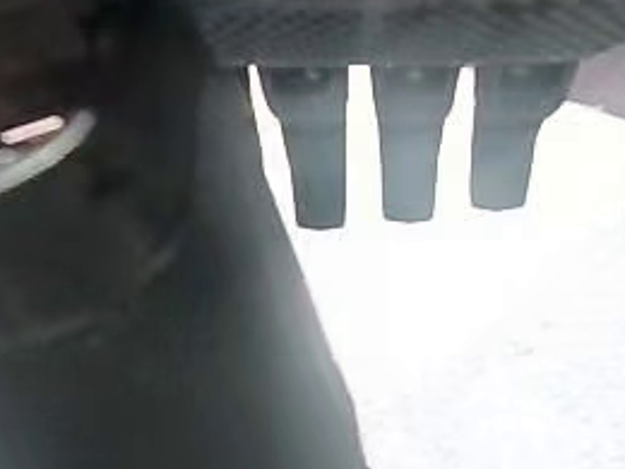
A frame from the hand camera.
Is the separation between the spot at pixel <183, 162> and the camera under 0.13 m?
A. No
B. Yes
B. Yes

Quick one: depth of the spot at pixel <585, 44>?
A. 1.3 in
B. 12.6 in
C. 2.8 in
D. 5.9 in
C. 2.8 in

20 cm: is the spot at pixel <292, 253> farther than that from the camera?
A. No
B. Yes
A. No

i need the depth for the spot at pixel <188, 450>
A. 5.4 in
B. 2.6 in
B. 2.6 in

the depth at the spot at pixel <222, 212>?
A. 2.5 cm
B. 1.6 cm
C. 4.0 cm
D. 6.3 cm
D. 6.3 cm

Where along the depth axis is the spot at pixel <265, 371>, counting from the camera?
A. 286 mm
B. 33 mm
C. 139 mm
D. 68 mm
D. 68 mm

